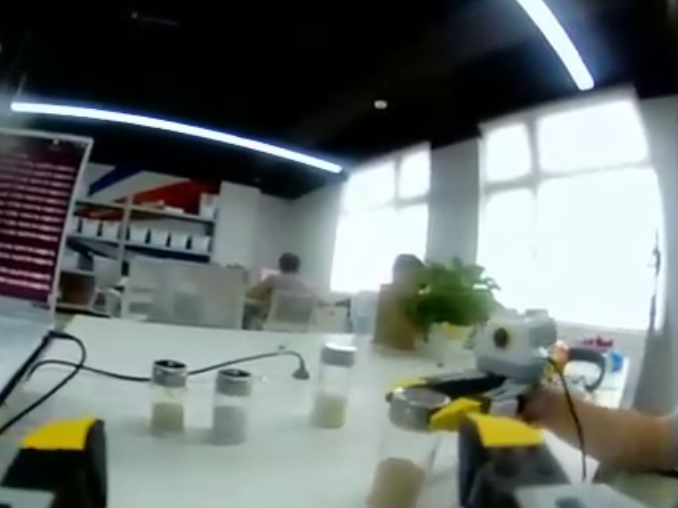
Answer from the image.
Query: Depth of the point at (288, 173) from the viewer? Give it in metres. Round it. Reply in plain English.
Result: Its depth is about 5.5 meters.
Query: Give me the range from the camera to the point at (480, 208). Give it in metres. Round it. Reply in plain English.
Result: Approximately 2.9 meters.
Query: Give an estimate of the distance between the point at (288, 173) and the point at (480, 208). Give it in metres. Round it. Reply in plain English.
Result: Somewhere around 3.6 meters.
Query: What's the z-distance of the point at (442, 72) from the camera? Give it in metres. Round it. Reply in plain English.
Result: About 2.4 meters from the camera.
